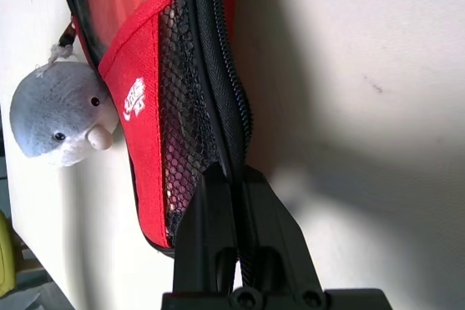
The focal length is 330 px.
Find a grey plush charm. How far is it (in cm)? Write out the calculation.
Position in the image: (63, 113)
Endpoints: (39, 67), (82, 159)
Size in the image = √((82 − 39)² + (159 − 67)²) = 102 px
Physical size ≈ 6.8 cm
Depth = focal length × physical size ÷ size in the image = 330 × 6.8 ÷ 102 = 22.0 cm
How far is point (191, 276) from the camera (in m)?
0.08
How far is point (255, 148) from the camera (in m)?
0.17
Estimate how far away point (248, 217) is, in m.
0.10
